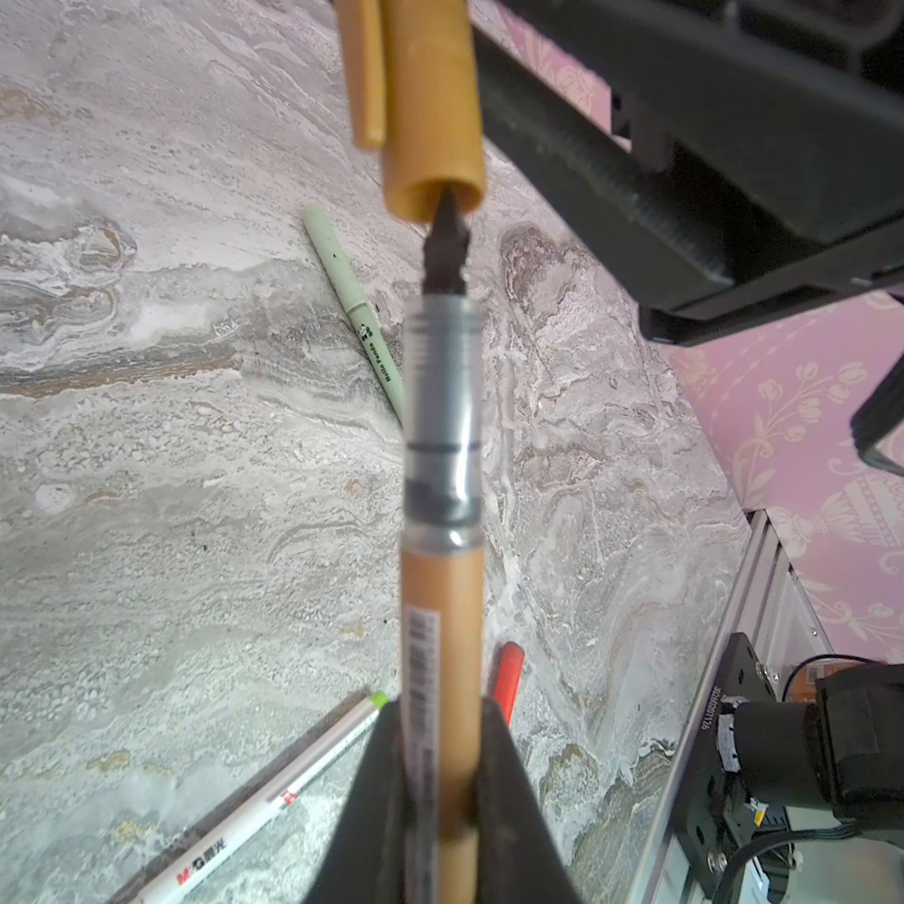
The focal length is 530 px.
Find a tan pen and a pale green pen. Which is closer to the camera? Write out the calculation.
Tan pen: at (436, 443), depth ≈ 6.5 cm
Pale green pen: at (336, 263), depth ≈ 29.1 cm
Depths: 6.5 < 29.1
Answer: tan pen
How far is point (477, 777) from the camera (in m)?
0.076
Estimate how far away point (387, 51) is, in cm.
6.2
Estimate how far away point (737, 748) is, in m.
0.388
